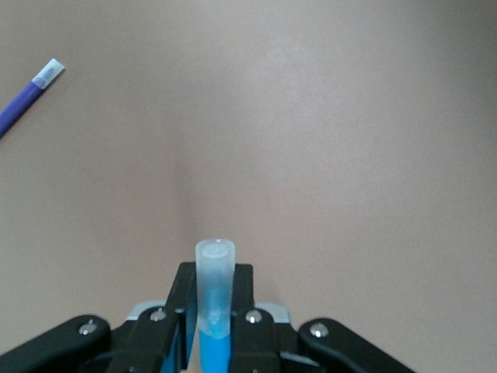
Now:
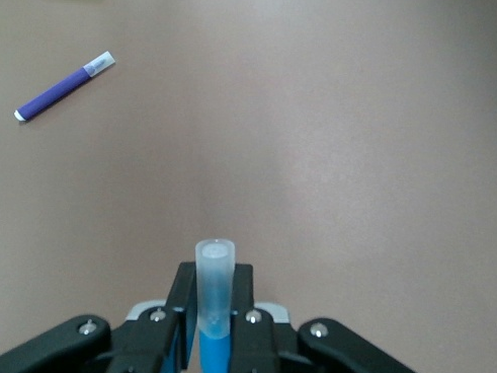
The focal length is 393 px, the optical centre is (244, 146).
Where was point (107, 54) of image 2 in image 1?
[54, 61]
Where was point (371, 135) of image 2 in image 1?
[341, 117]
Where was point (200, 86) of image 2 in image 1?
[162, 85]
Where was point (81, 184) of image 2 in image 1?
[66, 209]
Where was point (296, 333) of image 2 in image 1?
on the gripper
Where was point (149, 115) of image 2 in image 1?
[116, 124]
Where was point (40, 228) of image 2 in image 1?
[38, 260]
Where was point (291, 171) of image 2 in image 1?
[269, 166]
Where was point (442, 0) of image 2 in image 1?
out of view
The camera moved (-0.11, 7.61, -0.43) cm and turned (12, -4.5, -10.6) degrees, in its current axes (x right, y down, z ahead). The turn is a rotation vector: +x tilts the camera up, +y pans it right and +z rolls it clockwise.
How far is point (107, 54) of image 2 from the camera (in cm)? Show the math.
Match in image 1: (54, 61)
Lens distortion: small
With the camera's turn undone = (54, 61) rotated by (-12, 4.5, 10.6) degrees = (106, 117)
Shift in y = 117 - 54 = 63 px
Pixels from centre = 117 - 146 = -29 px
Depth = (focal length * move down - pixels from centre * move ahead) / shift = (393 * 7.61 - (-29) * (-0.43)) / 63 = (2990.73 - 12.47) / 63 = 2978.26 / 63 = 47.3 cm
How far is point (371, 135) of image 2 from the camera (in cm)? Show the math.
Match in image 1: (341, 117)
Lens distortion: small
With the camera's turn undone = (341, 117) rotated by (-12, 4.5, 10.6) degrees = (372, 222)
Shift in y = 222 - 135 = 87 px
Pixels from centre = 222 - 146 = 76 px
Depth = (focal length * move down - pixels from centre * move ahead) / shift = (393 * 7.61 - 76 * (-0.43)) / 87 = (2990.73 - (-32.68)) / 87 = 3023.41 / 87 = 34.8 cm
